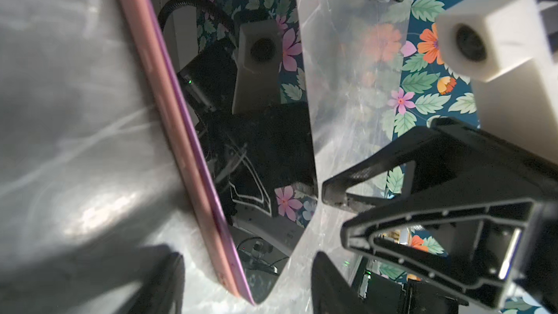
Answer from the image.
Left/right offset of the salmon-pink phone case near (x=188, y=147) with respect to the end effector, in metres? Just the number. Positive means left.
+0.019
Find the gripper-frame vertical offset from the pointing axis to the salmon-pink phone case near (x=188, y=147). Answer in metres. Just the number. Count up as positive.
+0.043
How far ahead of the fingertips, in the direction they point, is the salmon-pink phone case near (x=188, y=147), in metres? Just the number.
0.008
